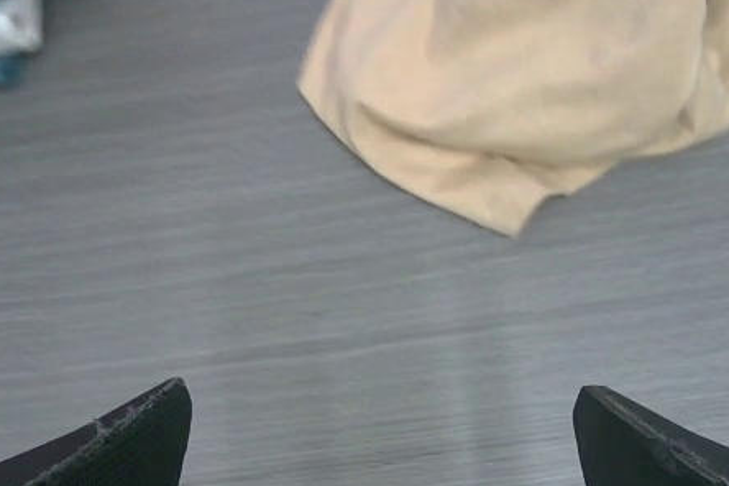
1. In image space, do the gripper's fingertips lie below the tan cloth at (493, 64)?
yes
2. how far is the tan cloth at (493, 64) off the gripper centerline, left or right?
5.3 cm right
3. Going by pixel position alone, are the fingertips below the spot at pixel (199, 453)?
no
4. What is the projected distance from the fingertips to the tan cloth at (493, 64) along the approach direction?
23.7 cm
